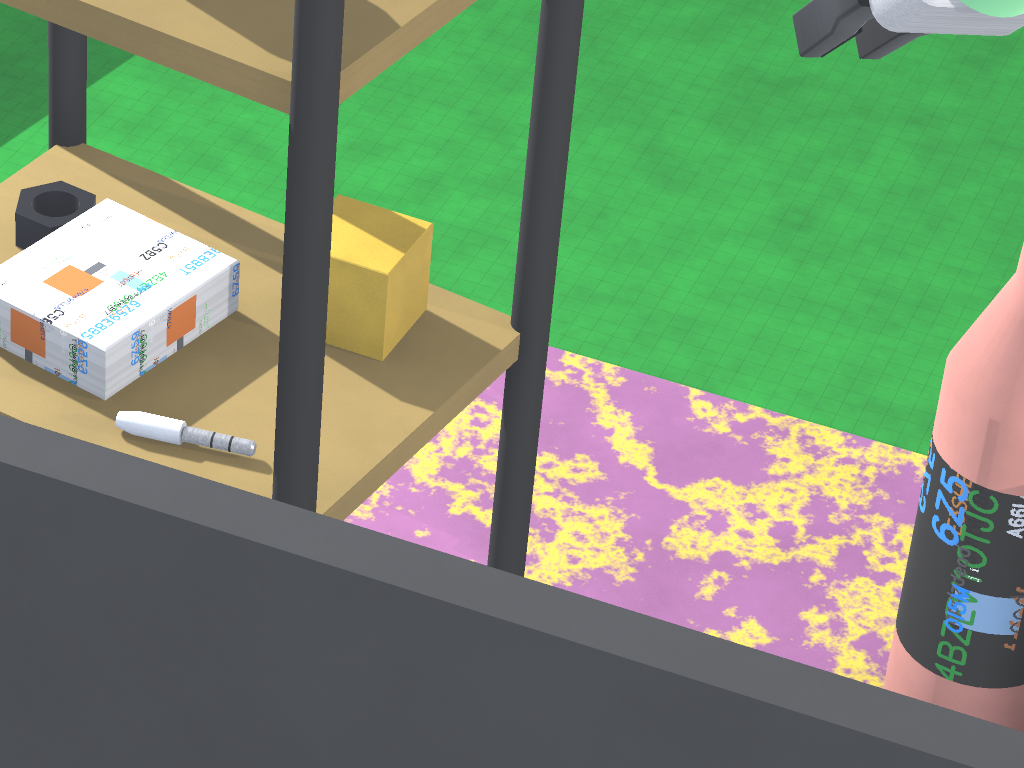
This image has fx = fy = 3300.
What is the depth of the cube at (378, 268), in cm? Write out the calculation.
Real span ≈ 6.3 cm
Opposite edges: (372, 357), (383, 208)
Span in pixels = sqrt((383 - 372)^2 + (357 - 208)^2) = 149 px
Depth = focal length * real span / span in pixels = 3300 * 6.3 / 149 = 139.5 cm
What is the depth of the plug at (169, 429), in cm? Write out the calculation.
Real span ≈ 5.8 cm
Opposite edges: (116, 418), (255, 449)
Span in pixels = sqrt((255 - 116)^2 + (449 - 418)^2) = 142 px
Depth = focal length * real span / span in pixels = 3300 * 5.8 / 142 = 134.8 cm
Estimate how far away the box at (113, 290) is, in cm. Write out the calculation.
Real span ≈ 9.0 cm
Opposite edges: (19, 355), (190, 238)
Span in pixels = sqrt((190 - 19)^2 + (355 - 238)^2) = 207 px
Depth = focal length * real span / span in pixels = 3300 * 9.0 / 207 = 143.5 cm
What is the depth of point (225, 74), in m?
1.161
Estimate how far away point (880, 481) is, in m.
1.677
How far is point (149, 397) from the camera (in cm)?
132.8
